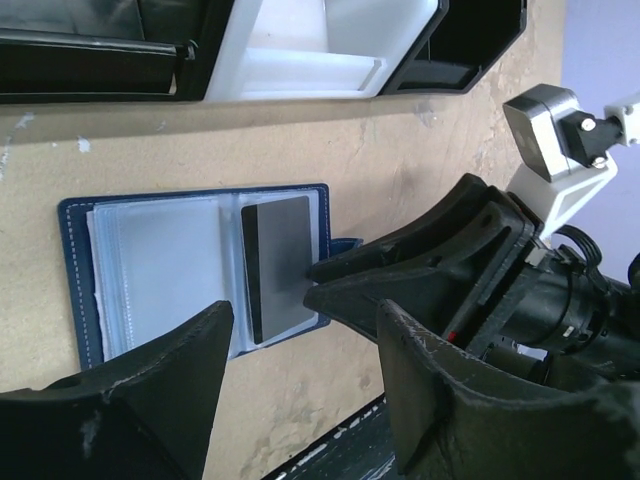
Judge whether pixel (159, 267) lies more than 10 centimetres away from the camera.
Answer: yes
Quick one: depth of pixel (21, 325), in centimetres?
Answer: 16.6
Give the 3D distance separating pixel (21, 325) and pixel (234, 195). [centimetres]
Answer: 11.7
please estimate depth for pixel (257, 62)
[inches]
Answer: 6.9
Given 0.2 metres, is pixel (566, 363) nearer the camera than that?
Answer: no
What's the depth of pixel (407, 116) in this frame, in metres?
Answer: 0.328
